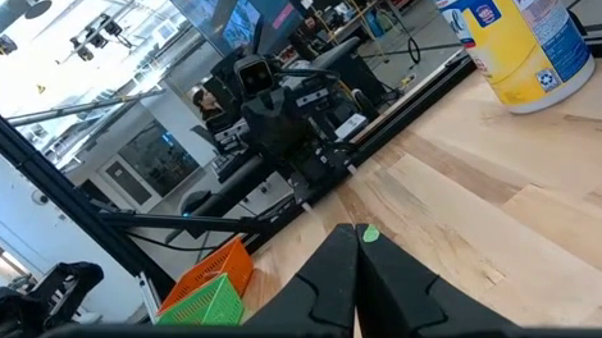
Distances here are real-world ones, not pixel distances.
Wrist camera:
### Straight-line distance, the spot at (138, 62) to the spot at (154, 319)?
Around 4.61 metres, point to point.

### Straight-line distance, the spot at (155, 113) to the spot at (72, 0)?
Around 1.40 metres, point to point.

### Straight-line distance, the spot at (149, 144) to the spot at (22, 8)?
Around 1.84 metres, point to point.

